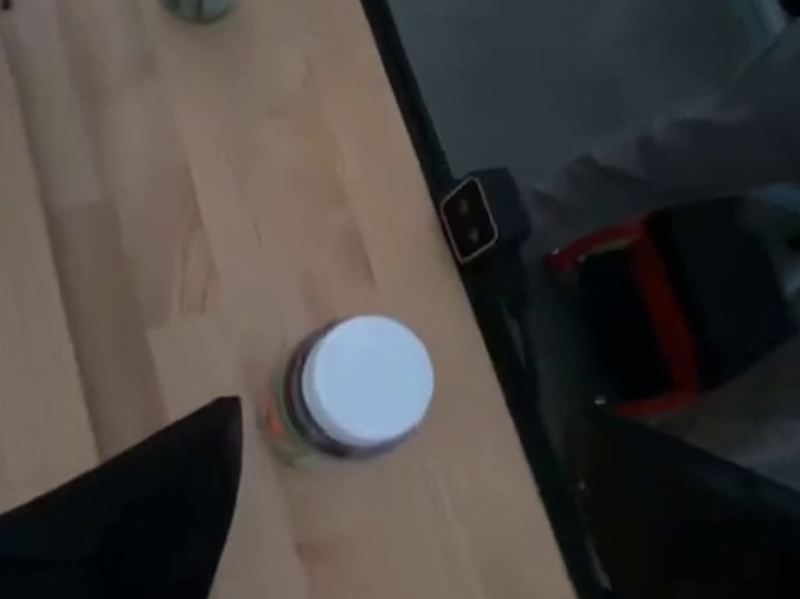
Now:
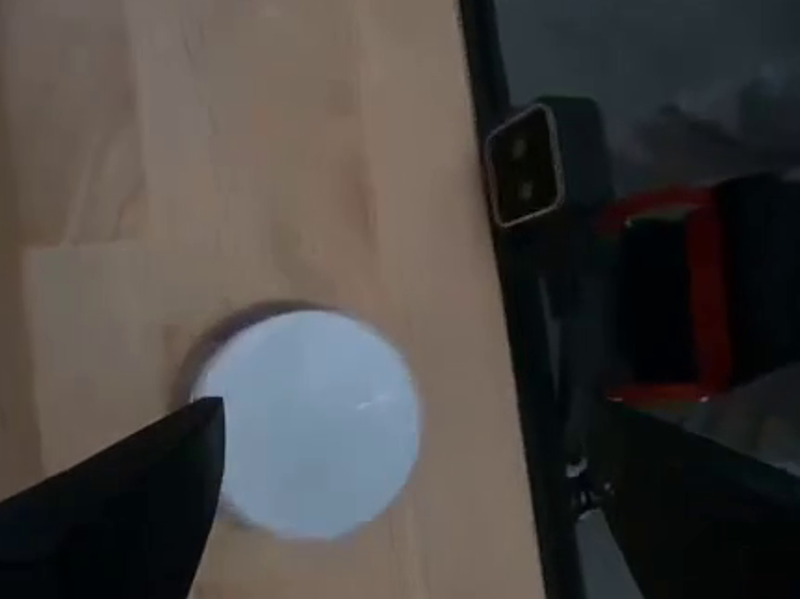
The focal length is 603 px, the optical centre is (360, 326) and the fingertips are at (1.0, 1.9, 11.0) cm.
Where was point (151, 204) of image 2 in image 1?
[222, 281]
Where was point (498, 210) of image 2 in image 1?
[457, 250]
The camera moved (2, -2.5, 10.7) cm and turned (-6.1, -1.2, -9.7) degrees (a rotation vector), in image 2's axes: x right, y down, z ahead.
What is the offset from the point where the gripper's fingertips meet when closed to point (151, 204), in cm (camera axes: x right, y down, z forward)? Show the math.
Same point in image 1: (222, 281)
Lens distortion: small
With the camera's turn undone = (222, 281) rotated by (6.1, 1.2, 9.7) degrees = (248, 194)
Disparity in x = 248 − 151 = 97 px
Pixels from centre = 248 − 360 = -112 px
Depth = (focal length × move right − pixels from centre × move ahead) / disparity = (603 × 2 − (-112) × 10.7) / 97 = (1206 − (-1198.4)) / 97 = 2404.4 / 97 = 24.8 cm
Right of the camera = (x − centre x) × depth / focal length = (151 − 360) × 24.8 / 603 = -8.6 cm
Down from the camera = (y − centre y) × depth / focal length = (204 − 326) × 24.8 / 603 = -5.0 cm
Offset = (right, down, depth) − fingertips = (-8.6, -5.0, 24.8) − (1.0, 1.9, 11.0) = (-9.6, -6.9, 13.8) cm
Between the fingers? no
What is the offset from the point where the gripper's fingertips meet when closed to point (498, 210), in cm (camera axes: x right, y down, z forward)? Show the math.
Same point in image 1: (457, 250)
Lens distortion: small
With the camera's turn undone = (457, 250) rotated by (6.1, 1.2, 9.7) degrees = (489, 203)
Disparity in x = 489 − 498 = -9 px, too small to triangulate
Depth ≈ 27.0 cm
Right of the camera = (x − centre x) × depth / focal length = (498 − 360) × 27.0 / 603 = 6.2 cm
Down from the camera = (y − centre y) × depth / focal length = (210 − 326) × 27.0 / 603 = -5.2 cm
Offset = (right, down, depth) − fingertips = (6.2, -5.2, 27.0) − (1.0, 1.9, 11.0) = (5.2, -7.1, 16.0) cm
Between the fingers? no
